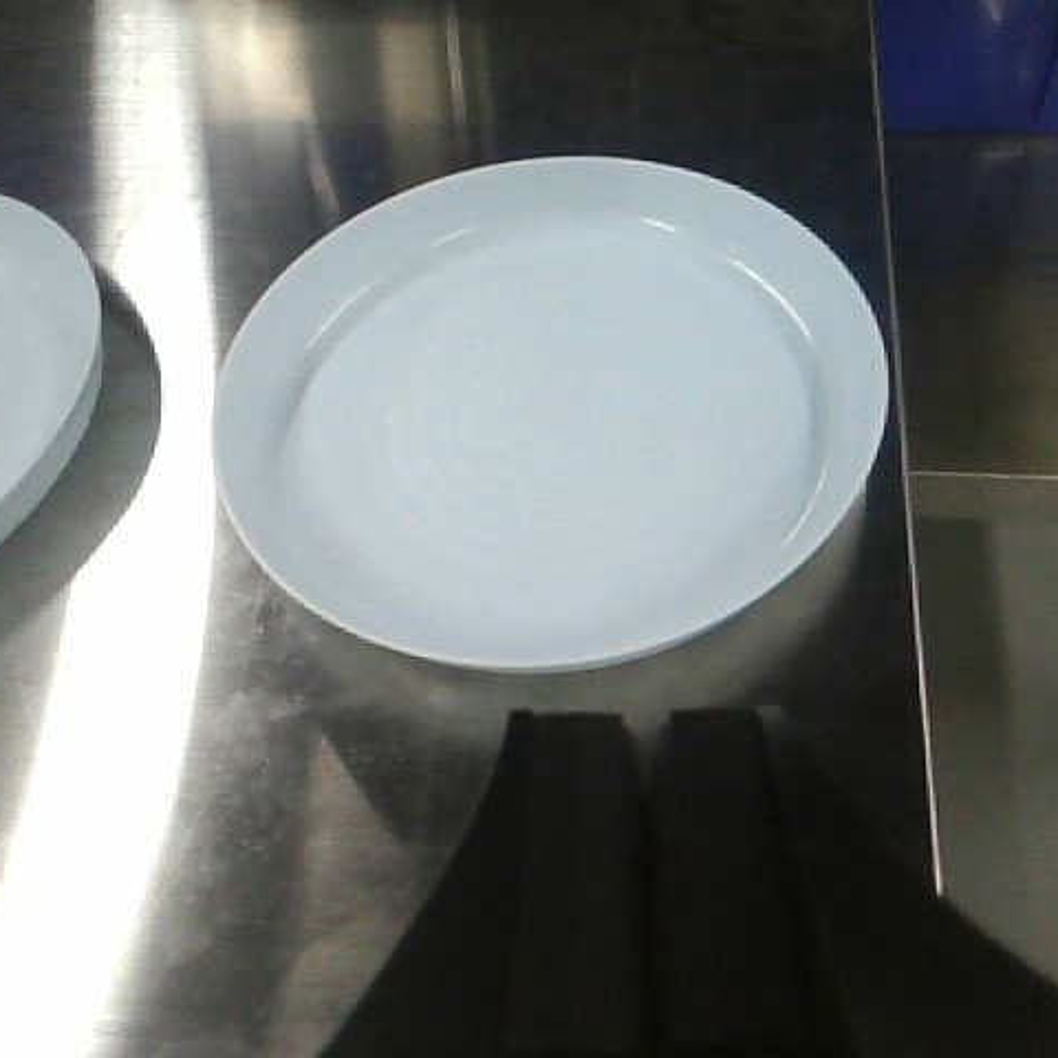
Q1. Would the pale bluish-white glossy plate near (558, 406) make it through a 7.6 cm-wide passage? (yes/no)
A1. no

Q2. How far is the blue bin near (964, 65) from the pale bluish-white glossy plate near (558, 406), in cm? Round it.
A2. 88

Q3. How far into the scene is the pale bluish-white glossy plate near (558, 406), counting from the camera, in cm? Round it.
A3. 32

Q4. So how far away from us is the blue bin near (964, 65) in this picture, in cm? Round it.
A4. 104

